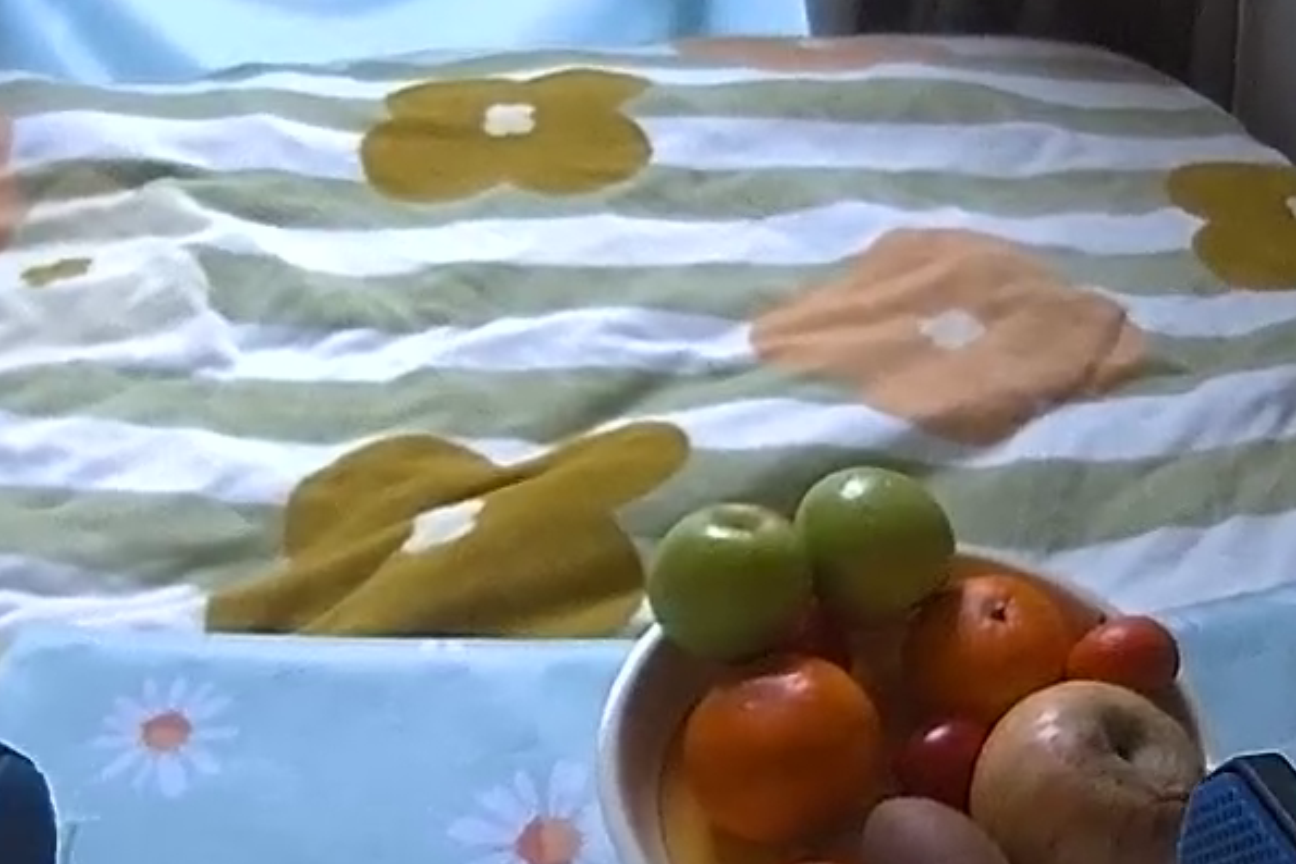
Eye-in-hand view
- Suppose the image is mirrored so that its top and bottom trade places. Is the brownish apple then on the right or left side?
- right
- Moving a pointer rightward across the image, is the large orange at (783,754) reached after the brownish apple?
- no
